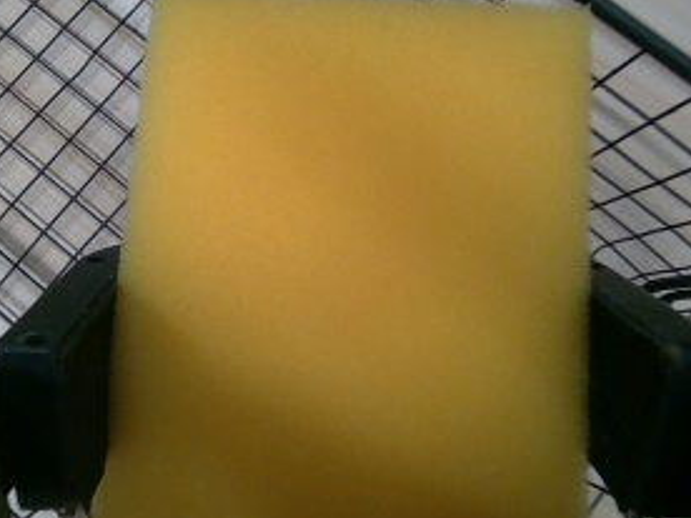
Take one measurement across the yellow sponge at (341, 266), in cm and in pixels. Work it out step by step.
Real span: about 6.5 cm
Edges: (123, 261), (586, 272)
Apparent span = sqrt((586 - 123)^2 + (272 - 261)^2) = 463 px
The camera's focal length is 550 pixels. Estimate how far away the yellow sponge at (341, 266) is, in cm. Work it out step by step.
Distance = focal length * real span / apparent span = 550 * 6.5 / 463 = 7.7 cm
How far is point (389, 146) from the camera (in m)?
0.08
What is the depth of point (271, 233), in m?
0.07
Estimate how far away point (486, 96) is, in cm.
7.6
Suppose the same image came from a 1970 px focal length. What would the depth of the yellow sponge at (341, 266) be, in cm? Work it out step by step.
Distance = focal length * real span / apparent span = 1970 * 6.5 / 463 = 27.7 cm
